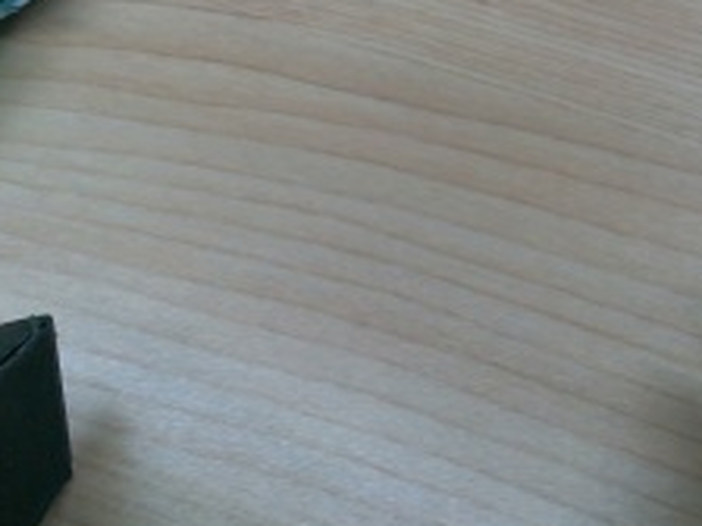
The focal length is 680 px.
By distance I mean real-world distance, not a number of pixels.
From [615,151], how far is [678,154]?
0.011m

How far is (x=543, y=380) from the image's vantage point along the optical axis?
10.0 cm

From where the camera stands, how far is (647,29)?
0.450 ft

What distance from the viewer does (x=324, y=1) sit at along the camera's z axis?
139 mm

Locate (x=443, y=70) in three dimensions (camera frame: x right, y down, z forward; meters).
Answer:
(0.017, -0.036, 0.131)

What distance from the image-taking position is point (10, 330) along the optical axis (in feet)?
0.253

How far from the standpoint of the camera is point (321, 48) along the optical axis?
13.3cm

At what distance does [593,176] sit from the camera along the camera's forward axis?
119 mm

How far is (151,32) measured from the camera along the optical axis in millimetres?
134

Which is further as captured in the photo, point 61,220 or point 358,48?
point 358,48

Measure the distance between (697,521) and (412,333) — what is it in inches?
1.82

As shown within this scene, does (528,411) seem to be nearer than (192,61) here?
Yes

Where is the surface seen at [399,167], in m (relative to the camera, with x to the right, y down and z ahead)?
(0.008, -0.016, 0.119)

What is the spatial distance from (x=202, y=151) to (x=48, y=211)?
0.091 feet

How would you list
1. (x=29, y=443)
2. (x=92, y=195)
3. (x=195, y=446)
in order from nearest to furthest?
(x=29, y=443), (x=195, y=446), (x=92, y=195)

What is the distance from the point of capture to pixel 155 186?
0.381 ft

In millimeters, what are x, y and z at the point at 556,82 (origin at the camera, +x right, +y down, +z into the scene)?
(38, -33, 130)

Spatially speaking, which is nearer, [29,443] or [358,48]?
[29,443]

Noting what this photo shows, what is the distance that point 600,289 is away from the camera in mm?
108

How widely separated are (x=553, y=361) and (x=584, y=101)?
0.173 ft

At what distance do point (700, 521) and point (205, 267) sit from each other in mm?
80

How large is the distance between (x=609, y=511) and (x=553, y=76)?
3.12 inches

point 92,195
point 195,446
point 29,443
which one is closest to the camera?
point 29,443
